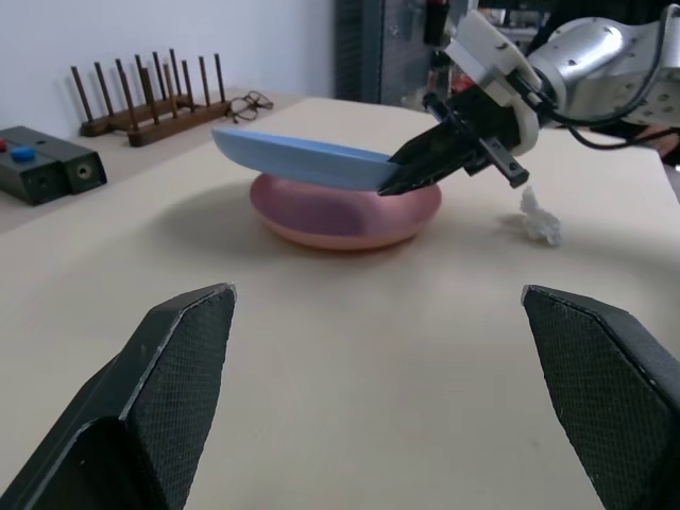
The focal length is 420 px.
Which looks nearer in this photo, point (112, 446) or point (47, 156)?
point (112, 446)

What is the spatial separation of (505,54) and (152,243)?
32.3 centimetres

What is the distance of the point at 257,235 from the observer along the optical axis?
0.384 meters

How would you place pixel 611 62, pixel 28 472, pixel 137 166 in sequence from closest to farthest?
pixel 28 472
pixel 611 62
pixel 137 166

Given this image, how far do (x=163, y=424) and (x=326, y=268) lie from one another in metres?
0.277

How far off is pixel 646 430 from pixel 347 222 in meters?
0.339

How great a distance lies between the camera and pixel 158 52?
732mm

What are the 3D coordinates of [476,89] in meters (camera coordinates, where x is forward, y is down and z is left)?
(0.308, -0.126, -0.101)

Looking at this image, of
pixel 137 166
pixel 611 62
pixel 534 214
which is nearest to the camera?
pixel 611 62

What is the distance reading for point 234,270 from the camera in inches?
13.33

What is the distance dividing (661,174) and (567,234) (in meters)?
0.251

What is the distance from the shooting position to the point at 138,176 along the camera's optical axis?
512mm

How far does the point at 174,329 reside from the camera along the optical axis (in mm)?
71

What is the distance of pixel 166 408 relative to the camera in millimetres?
66

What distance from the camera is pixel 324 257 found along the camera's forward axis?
35.2cm

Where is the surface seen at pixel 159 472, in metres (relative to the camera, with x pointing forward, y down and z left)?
(0.063, 0.033, 0.028)

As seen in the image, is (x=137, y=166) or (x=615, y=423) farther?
(x=137, y=166)

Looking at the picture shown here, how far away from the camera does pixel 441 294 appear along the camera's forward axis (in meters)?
0.314

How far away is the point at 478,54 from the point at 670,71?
0.136 metres

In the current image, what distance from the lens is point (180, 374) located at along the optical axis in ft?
0.233

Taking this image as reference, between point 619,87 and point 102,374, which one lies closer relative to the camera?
point 102,374

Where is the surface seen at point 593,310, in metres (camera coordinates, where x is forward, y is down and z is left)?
(0.076, 0.010, -0.047)

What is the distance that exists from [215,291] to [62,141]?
1.788ft
